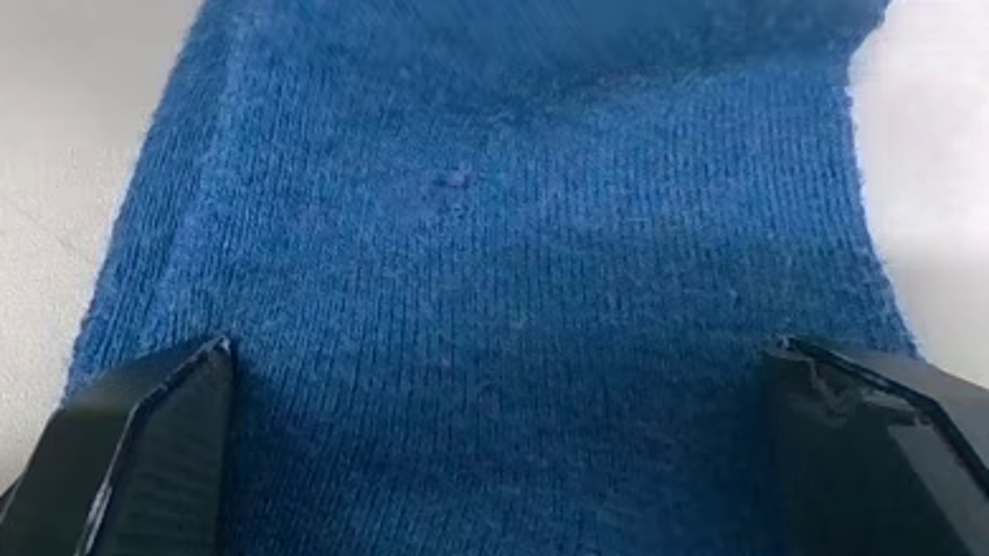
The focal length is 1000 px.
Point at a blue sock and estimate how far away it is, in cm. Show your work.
Position in the image: (498, 168)
Edges: (115, 240), (885, 288)
Size in the image = √((885 − 115)² + (288 − 240)²) = 771 px
Real size ≈ 8.2 cm
Depth = focal length × real size / size in the image = 1000 × 8.2 / 771 = 10.6 cm
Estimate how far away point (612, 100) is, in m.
0.113
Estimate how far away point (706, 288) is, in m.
0.102
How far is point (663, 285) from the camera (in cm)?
10.2
